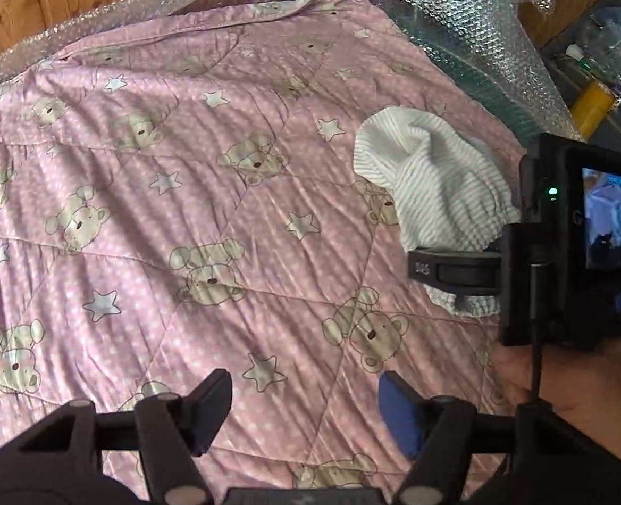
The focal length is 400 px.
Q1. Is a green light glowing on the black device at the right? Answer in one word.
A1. Yes

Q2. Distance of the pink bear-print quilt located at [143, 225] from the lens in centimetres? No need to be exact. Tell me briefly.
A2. 31 cm.

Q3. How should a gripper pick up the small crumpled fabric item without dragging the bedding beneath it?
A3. Pinch a raised fold of it gently and lift straight up, without pressing down into the bedding.

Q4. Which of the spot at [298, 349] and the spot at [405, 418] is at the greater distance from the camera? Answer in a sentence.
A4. I'd go with the spot at [298, 349].

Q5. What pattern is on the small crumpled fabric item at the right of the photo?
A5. It has thin, light-coloured stripes.

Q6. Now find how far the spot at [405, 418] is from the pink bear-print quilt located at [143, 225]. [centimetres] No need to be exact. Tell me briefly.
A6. Looks like 27 cm.

